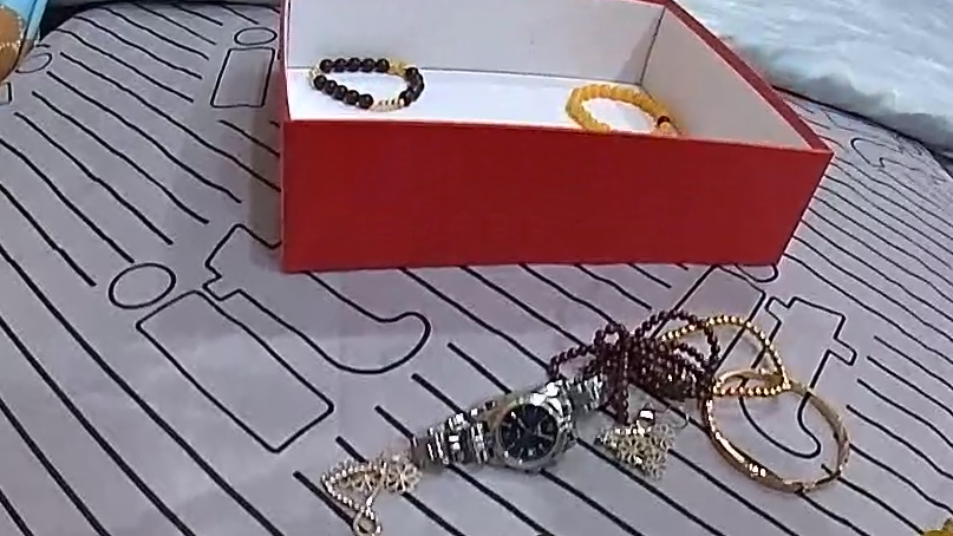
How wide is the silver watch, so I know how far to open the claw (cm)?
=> 2.5
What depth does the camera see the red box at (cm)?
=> 25.4
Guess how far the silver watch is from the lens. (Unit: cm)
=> 22.9
